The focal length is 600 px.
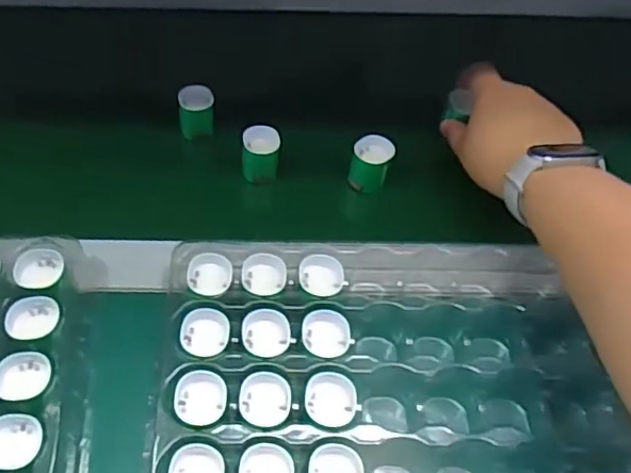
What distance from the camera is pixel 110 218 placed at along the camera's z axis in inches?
56.88

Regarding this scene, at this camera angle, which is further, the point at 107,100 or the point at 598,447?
the point at 107,100

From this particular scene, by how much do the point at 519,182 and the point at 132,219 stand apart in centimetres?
121.5

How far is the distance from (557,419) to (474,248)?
0.111 meters

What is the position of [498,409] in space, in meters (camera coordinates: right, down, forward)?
(0.108, 0.103, 0.375)

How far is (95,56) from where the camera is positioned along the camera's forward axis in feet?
4.267

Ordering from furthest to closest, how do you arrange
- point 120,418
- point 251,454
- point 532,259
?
point 532,259 > point 120,418 > point 251,454

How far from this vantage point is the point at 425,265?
400mm

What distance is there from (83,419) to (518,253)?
0.933 feet

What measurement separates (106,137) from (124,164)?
0.076m

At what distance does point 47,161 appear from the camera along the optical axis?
1340 millimetres

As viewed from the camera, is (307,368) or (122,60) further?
(122,60)

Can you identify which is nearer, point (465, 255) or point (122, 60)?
point (465, 255)

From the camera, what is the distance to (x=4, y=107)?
1252 millimetres

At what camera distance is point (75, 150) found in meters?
1.354

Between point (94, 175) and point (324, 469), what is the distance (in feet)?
4.014

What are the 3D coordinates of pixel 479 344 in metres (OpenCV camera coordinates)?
(0.101, 0.067, 0.390)

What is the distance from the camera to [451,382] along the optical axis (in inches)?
15.05

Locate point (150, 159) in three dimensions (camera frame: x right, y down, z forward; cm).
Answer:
(-40.3, -18.9, 143.8)

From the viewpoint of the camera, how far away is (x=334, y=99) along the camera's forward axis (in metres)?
1.393

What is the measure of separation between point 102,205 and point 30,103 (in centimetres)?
28.8

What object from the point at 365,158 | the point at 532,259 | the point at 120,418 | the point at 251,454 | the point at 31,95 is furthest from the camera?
the point at 31,95

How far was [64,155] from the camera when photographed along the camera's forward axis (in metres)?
1.343
